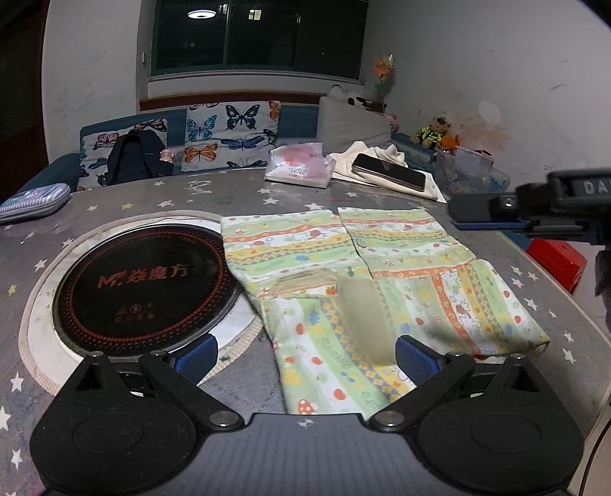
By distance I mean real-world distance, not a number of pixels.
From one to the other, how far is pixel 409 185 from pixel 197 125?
4.855 ft

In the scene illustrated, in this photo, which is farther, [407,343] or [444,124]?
[444,124]

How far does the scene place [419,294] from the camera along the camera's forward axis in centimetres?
26.3

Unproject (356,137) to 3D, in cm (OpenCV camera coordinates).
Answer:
(34.3, -90.3, 178.5)

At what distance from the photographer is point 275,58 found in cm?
208.6

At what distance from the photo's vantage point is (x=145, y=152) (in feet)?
3.754

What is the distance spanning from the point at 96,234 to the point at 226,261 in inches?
9.06

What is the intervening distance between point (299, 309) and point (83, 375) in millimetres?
179

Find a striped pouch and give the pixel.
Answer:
(34,200)

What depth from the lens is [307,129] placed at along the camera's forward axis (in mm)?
1821

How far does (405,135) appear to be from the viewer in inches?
78.32

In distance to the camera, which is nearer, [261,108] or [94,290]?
[94,290]

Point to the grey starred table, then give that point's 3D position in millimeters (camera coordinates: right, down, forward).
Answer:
(191, 198), at (-193, -116, 437)

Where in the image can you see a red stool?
[558,263]

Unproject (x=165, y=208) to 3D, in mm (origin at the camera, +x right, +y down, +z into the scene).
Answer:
(-224, -94, 402)

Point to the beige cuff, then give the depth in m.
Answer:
(363, 317), 0.236 m

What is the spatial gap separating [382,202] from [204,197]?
31.4cm

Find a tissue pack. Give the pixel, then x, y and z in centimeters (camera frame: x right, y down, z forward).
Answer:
[300,168], at (-1.2, -18.5, 50.3)

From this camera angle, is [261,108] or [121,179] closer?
[121,179]

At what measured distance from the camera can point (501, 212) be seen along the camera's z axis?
120mm

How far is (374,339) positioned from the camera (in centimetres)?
21.8

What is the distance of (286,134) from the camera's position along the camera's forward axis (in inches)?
70.22

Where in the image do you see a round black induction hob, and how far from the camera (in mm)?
[141,282], 270 mm
